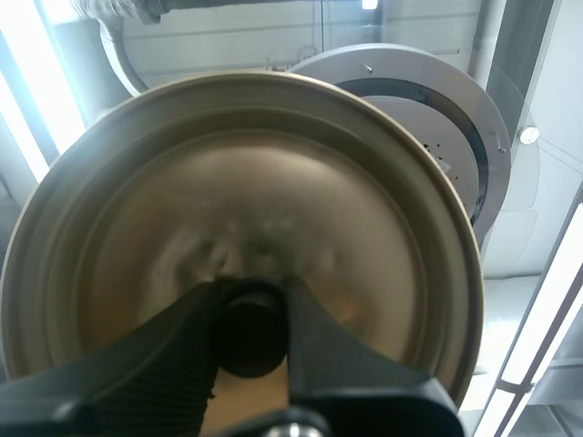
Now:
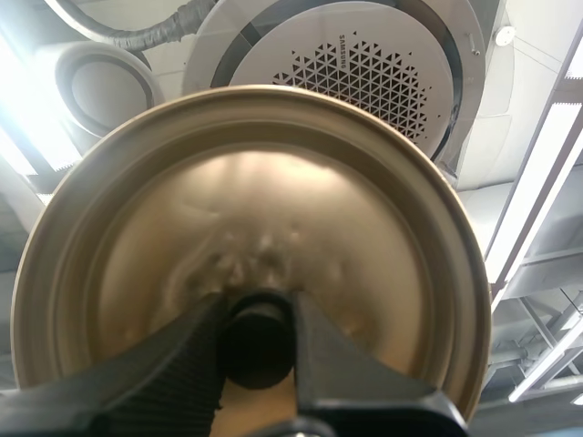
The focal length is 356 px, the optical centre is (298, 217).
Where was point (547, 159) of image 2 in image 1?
[576, 257]
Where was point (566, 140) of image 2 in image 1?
out of view
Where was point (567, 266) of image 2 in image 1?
out of view
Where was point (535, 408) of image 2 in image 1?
out of view
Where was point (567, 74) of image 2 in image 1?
out of view
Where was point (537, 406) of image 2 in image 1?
out of view
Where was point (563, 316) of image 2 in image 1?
out of view
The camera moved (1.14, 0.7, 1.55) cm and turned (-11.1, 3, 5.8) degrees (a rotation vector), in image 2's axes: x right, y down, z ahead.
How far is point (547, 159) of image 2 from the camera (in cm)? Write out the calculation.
In image 1: (576, 257)
Lens distortion: small
Corrected for the turn = (576, 257) rotated by (11.1, -3, -5.8) degrees = (547, 161)
Disparity in y = 161 - 159 = 2 px, too small to triangulate
Depth by eye: about 100.8 cm
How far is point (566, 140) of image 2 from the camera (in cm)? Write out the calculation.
In image 1: out of view, so can't triangulate
Depth by eye: about 95.9 cm
